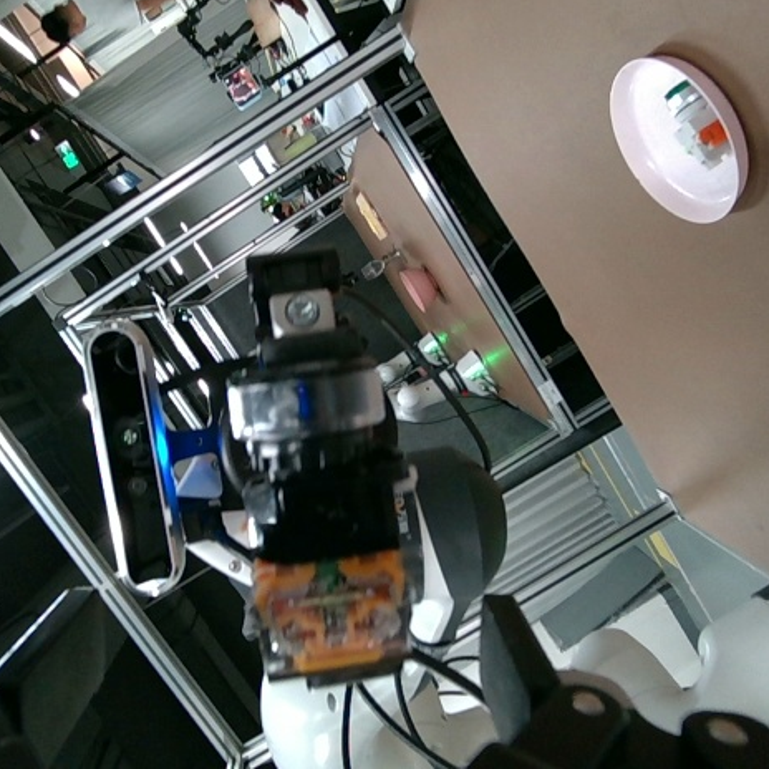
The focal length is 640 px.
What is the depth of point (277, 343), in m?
0.245
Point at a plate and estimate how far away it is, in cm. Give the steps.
Pixel: (701, 193)
Edge pixels: (634, 59), (727, 214)
Span in the image = √((727 - 634)² + (214 - 59)²) = 181 px
Physical span ≈ 18.0 cm
Distance = focal length × physical span / span in the image = 640 × 18.0 / 181 = 63.6 cm
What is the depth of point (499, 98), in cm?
102.1
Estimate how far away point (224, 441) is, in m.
0.276
